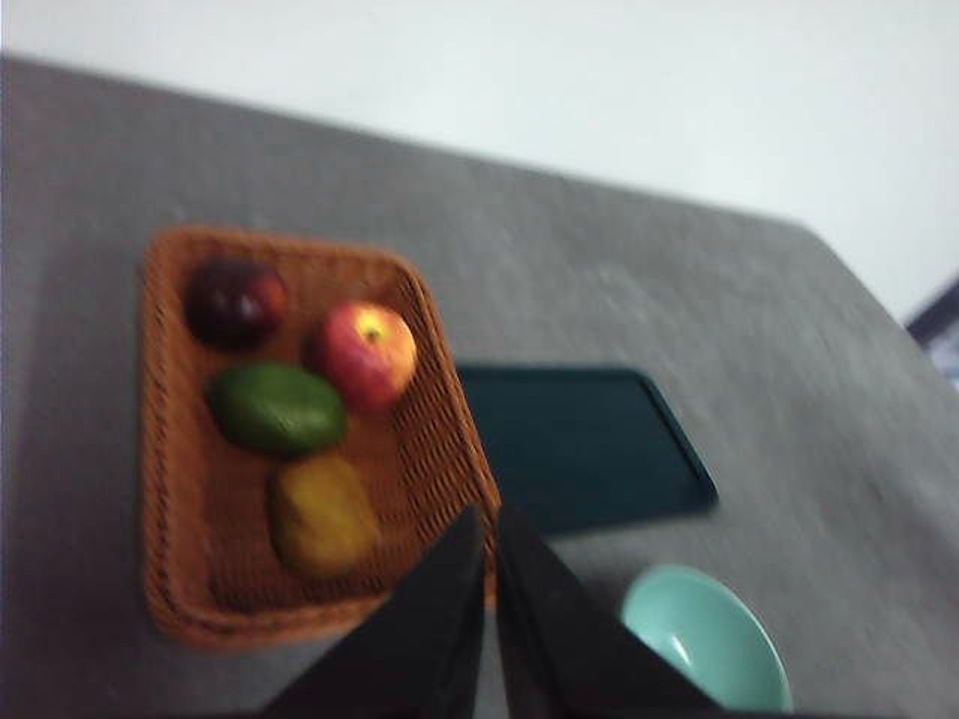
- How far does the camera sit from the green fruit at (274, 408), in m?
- The green fruit at (274, 408) sits about 0.403m away.
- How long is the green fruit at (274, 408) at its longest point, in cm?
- Around 7.8cm long.
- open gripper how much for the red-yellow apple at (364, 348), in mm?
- Something like 70mm.
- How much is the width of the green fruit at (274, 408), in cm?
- My estimate is 5.6cm.
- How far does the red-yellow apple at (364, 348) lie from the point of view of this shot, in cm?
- It's 44.1cm away.
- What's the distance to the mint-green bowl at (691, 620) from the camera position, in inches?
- Estimated at 18.6in.
